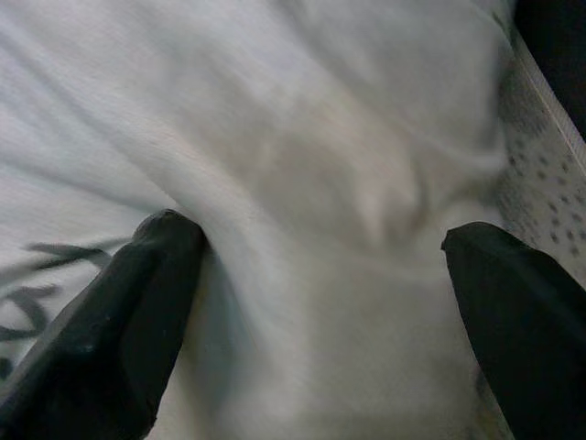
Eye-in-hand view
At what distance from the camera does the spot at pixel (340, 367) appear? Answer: 0.084m.
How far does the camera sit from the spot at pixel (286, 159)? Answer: 0.093m.
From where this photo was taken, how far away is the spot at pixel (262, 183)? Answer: 0.091m.
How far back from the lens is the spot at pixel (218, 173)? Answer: 0.089m.
